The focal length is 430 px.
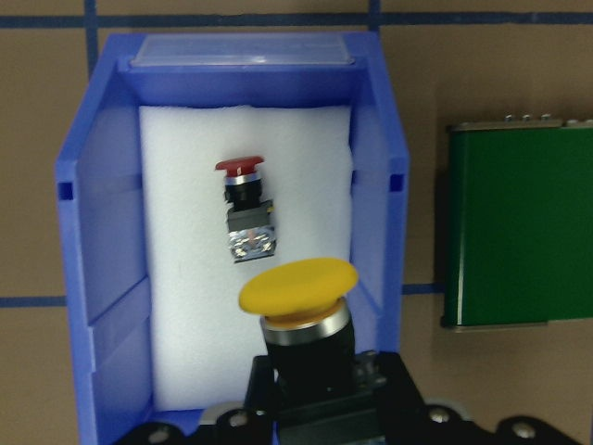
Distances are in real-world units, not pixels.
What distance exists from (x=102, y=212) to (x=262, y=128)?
13.8 centimetres

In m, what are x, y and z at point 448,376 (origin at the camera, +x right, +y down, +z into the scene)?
(0.149, 0.151, 0.426)

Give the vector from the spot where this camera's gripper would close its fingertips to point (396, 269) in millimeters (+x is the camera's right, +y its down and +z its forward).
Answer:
(46, -30, 99)

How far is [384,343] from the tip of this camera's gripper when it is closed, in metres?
0.116

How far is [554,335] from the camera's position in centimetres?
42.5

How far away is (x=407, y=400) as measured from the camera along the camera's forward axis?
12.4 cm

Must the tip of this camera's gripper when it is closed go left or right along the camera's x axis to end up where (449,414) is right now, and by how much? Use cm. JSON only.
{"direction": "right", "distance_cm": 2.7}

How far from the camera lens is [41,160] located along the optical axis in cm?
37.3

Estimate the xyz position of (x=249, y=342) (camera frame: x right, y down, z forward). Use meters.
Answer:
(-0.043, 0.103, 0.375)

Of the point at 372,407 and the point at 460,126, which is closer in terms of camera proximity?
the point at 372,407

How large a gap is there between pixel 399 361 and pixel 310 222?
0.718 feet

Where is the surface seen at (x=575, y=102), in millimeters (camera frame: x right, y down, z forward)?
(253, -111, 391)

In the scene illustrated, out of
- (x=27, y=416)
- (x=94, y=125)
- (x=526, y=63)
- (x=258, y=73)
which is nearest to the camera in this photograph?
(x=94, y=125)

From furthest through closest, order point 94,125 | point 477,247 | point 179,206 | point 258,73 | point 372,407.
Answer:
point 179,206, point 477,247, point 258,73, point 94,125, point 372,407

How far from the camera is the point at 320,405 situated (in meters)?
0.132

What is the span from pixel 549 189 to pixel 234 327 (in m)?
0.277

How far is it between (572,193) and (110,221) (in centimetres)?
34.2

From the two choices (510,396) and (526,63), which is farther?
(510,396)

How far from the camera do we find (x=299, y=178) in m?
0.355

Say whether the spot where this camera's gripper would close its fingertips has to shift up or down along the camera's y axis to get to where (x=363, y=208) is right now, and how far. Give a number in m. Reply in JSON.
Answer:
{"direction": "up", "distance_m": 0.069}

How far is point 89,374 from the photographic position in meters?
0.264

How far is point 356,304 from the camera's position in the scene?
1.092ft

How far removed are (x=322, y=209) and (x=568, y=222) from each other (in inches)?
7.55

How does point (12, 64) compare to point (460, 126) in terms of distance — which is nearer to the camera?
point (460, 126)

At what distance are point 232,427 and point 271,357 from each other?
39mm

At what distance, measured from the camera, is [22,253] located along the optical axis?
0.384 metres

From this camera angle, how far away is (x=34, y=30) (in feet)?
1.171
